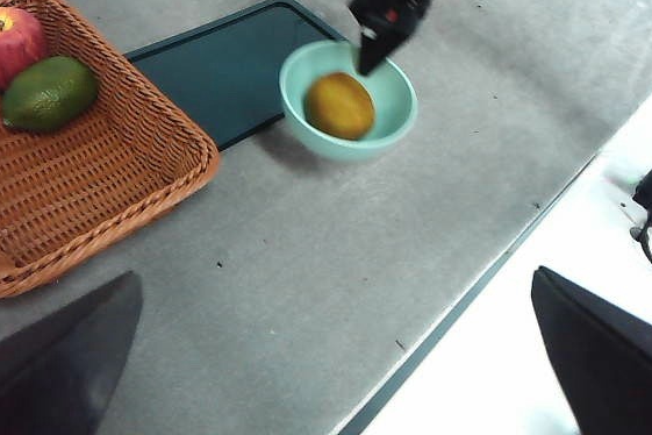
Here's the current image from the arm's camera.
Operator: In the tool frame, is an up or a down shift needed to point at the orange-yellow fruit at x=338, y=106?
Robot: down
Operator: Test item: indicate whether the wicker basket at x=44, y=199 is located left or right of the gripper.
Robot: left
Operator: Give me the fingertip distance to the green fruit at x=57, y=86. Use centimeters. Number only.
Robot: 41.2
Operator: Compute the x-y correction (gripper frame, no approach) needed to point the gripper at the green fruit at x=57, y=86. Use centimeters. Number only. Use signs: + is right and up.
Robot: (-23.8, -3.0)
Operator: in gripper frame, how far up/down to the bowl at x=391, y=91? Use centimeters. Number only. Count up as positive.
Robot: -5.1
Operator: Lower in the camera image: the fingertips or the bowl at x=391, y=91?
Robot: the fingertips
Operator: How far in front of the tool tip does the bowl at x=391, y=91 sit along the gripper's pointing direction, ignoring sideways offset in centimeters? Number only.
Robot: 40.5
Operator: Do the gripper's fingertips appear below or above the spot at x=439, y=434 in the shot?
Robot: above
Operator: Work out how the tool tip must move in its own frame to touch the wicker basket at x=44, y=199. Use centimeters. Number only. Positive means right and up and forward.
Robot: (-23.9, -11.2, 28.4)
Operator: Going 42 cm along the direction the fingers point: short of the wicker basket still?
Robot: no
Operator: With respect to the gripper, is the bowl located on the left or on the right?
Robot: right
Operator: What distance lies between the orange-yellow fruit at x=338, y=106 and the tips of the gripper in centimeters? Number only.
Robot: 37.0
